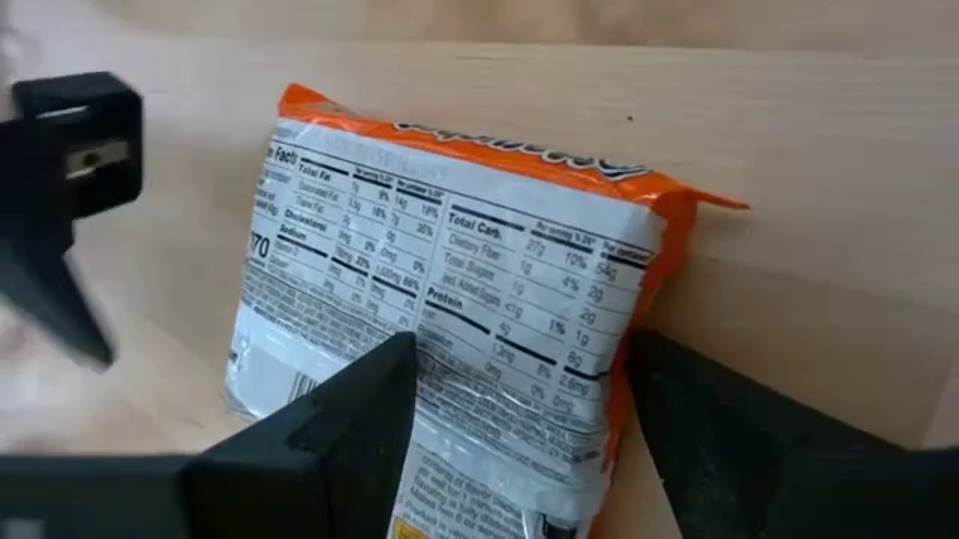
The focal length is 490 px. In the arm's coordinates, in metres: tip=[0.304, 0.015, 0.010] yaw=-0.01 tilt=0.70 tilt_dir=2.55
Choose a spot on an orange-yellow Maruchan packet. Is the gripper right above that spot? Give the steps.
Orange-yellow Maruchan packet: pixel (484, 241)
Spot straight below the gripper: (525, 353)
Offset right in the image ≈ -0.002 m
Offset up in the image ≈ 0.024 m
Image right, in the arm's axes = (cos(yaw), sin(yaw)) = (cos(-0.01), sin(-0.01)) = (1.000, -0.010)
Image up, in the arm's axes = (-sin(yaw), cos(yaw)) = (0.010, 1.000)
Move = offset right × image right + offset up × image up = -0.002 × (1.000, -0.010) + 0.024 × (0.010, 1.000) = (-0.002, 0.024) m
Goal = tip + move = (0.304, 0.015) + (-0.002, 0.024) = (0.302, 0.039) m
Distance to move = √((-0.002)² + 0.024²) = 0.024 m
Lined up (within 0.02 m)? 0.024 ≥ 0.02, so no
